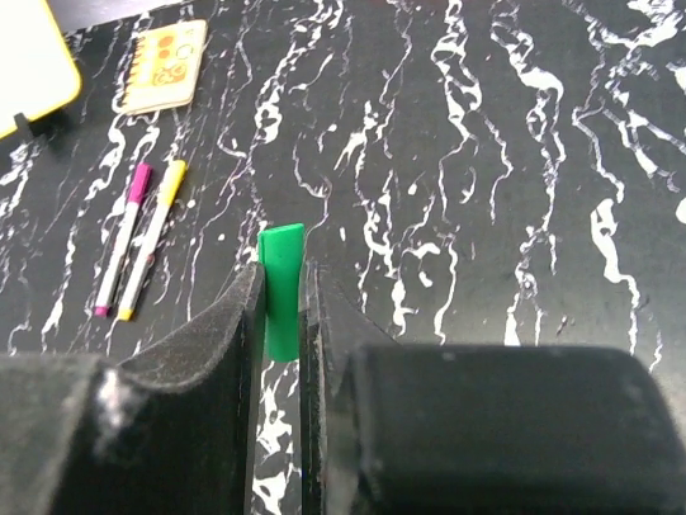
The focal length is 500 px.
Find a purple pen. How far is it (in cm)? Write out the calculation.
Location: (143, 171)
Opposite edges: (99, 315), (145, 164)
Size in pixels = sqrt((145 - 99)**2 + (315 - 164)**2) = 158 px
Real size ~ 13.8 cm
Distance = focal length * real size / size in pixels = 500 * 13.8 / 158 = 43.7 cm
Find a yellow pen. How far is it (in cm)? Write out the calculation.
Location: (173, 178)
Opposite edges: (121, 320), (179, 160)
Size in pixels = sqrt((179 - 121)**2 + (320 - 160)**2) = 170 px
Real size ~ 14.3 cm
Distance = focal length * real size / size in pixels = 500 * 14.3 / 170 = 42.1 cm
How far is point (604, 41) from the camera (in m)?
0.352
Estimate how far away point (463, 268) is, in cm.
32.2
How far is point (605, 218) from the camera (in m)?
0.303
